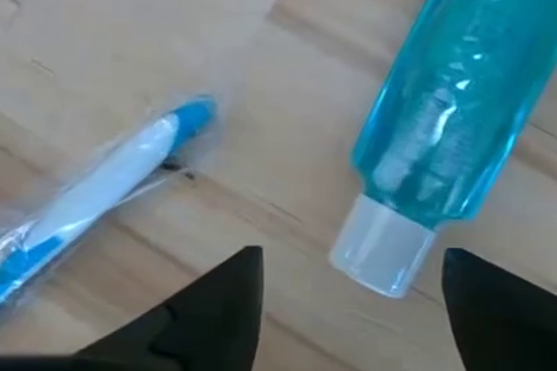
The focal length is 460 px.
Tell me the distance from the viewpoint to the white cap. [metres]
0.113 m.
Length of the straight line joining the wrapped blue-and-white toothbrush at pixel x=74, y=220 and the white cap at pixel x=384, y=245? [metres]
0.091 m.
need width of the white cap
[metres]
0.022 m.
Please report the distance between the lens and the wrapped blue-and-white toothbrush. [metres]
0.135 m.
